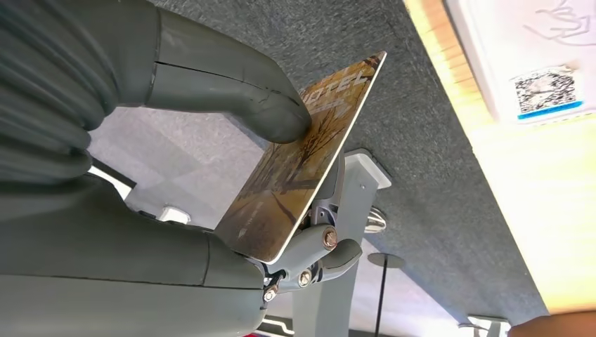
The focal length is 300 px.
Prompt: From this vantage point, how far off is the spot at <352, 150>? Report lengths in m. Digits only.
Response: 1.41

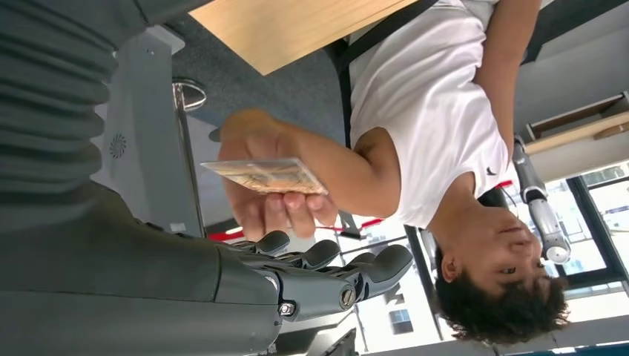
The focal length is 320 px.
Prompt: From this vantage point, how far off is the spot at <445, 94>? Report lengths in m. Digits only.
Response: 0.64

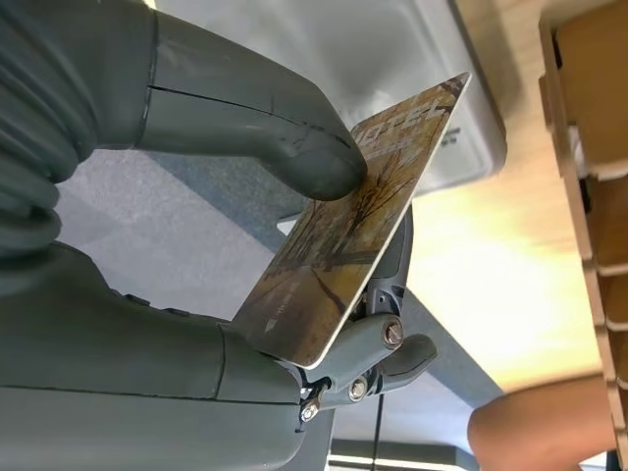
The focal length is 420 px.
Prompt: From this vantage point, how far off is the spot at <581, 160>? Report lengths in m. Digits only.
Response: 0.12

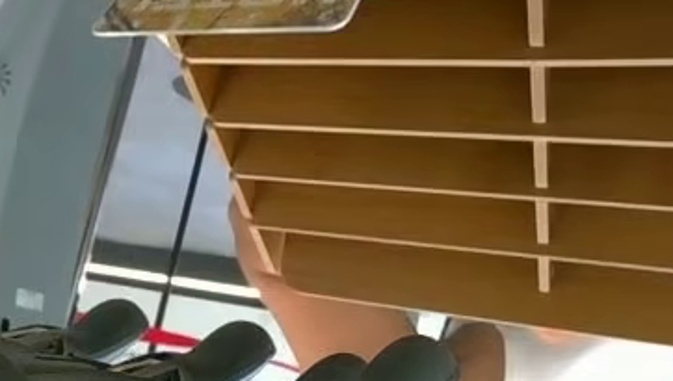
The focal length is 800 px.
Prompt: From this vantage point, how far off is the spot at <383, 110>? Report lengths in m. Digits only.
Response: 0.25

